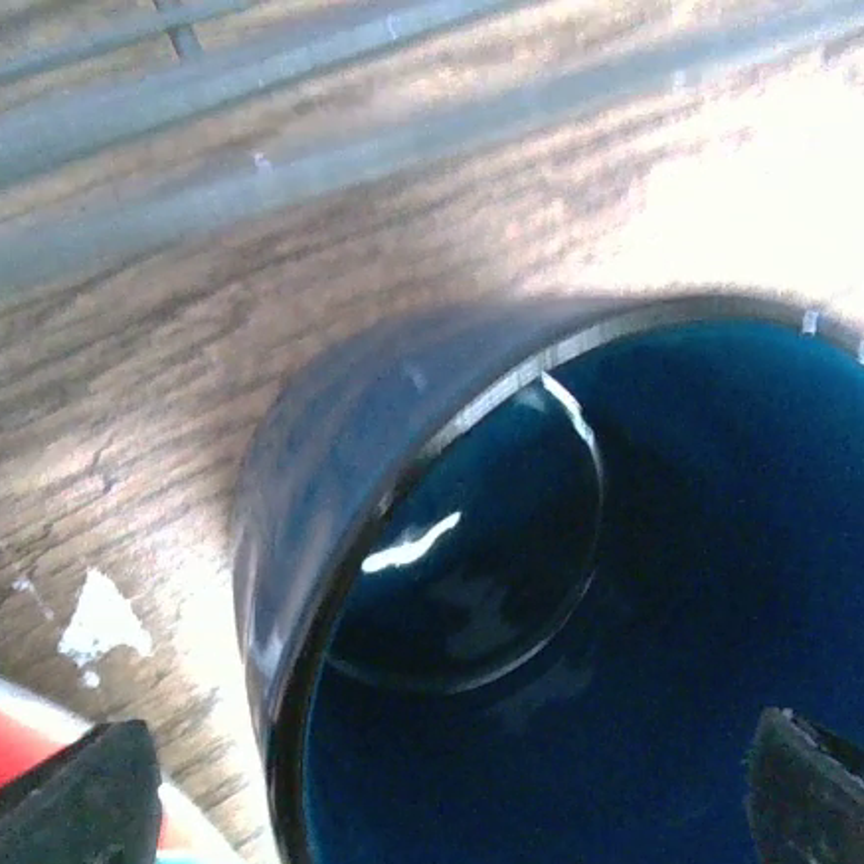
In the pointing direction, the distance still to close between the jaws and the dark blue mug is 0.075 m.
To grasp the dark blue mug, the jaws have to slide right.
